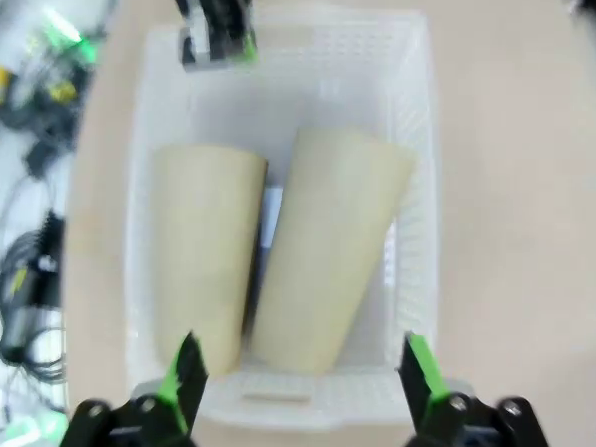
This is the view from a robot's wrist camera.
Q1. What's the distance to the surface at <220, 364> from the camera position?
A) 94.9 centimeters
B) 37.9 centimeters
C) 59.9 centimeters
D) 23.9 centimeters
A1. D

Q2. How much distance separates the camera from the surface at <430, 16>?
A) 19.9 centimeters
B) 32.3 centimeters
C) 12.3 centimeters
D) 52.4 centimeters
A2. B

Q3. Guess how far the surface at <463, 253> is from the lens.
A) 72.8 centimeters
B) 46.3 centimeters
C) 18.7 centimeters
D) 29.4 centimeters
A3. D

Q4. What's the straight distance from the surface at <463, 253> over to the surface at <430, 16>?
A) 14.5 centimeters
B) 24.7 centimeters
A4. B

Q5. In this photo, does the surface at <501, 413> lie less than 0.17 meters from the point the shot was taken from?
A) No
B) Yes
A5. B

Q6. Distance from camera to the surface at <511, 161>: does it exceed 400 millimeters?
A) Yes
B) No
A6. B

